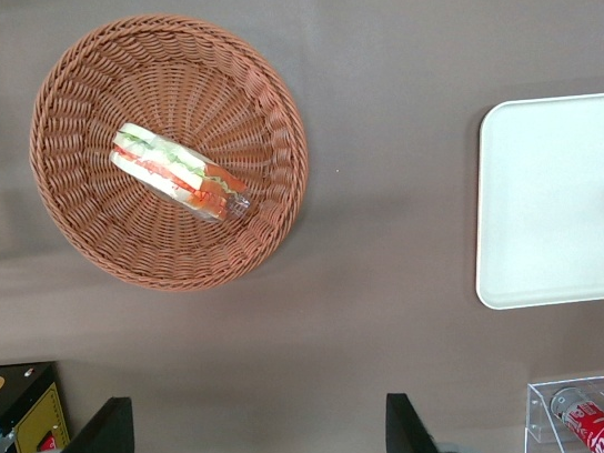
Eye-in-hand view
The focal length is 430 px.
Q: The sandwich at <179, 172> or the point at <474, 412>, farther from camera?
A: The point at <474, 412>
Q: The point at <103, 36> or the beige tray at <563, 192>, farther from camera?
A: The beige tray at <563, 192>
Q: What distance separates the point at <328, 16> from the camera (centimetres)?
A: 49.0 centimetres
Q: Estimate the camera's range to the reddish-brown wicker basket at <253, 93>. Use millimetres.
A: 484 millimetres
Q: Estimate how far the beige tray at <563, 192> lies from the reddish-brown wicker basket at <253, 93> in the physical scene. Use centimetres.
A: 40.2 centimetres
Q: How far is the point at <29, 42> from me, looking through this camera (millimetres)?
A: 476 millimetres
